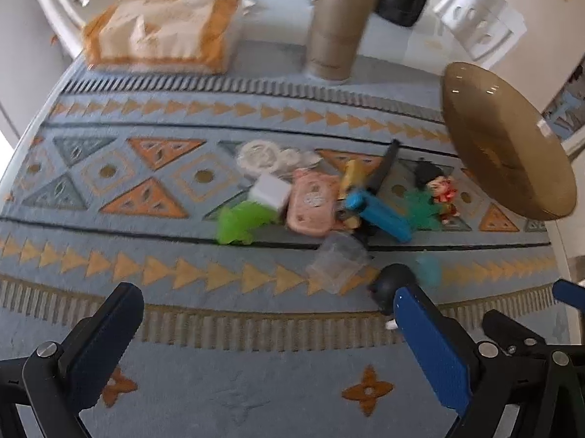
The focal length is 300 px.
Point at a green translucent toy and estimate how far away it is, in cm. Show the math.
Location: (236, 222)
Edge pixels: (246, 201), (247, 244)
Apparent size = sqrt((247 - 246)**2 + (244 - 201)**2) = 43 px
True size ~ 3.5 cm
Depth = focal length * true size / apparent size = 300 * 3.5 / 43 = 24.4 cm
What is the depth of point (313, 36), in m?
0.331
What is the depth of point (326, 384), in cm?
19.4
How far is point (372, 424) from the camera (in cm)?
17.7
